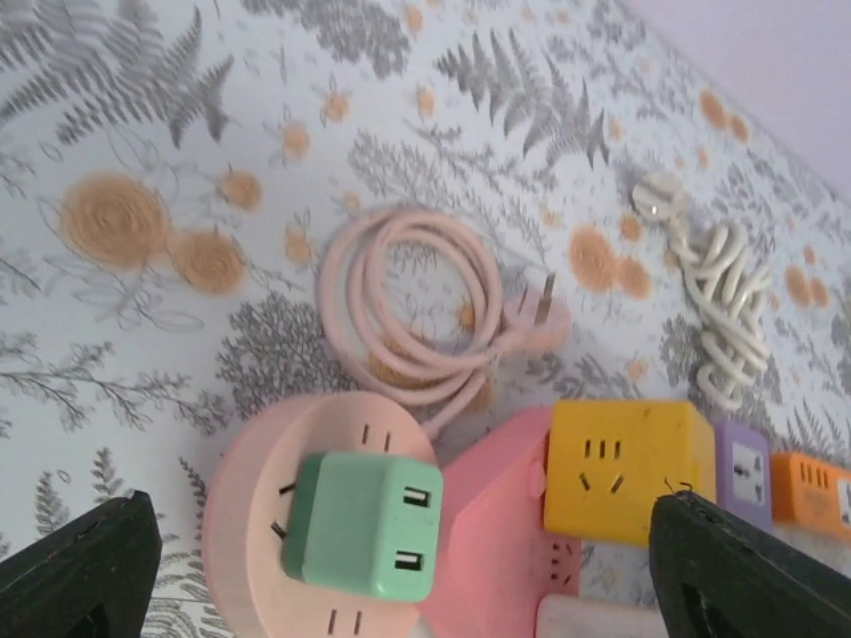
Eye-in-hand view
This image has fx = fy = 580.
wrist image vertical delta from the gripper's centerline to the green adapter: Down: 5.4 cm
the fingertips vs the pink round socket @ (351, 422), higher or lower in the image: Lower
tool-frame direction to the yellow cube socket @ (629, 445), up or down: Down
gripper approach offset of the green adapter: 5.3 cm
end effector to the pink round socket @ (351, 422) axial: 10.9 cm
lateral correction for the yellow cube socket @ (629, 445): Right
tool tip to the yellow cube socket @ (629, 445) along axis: 12.5 cm
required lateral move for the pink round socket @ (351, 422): Left
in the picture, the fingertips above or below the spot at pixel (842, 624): Above
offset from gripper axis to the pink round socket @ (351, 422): Left: 1.8 cm / down: 5.7 cm
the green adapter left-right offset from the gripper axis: Left: 1.1 cm
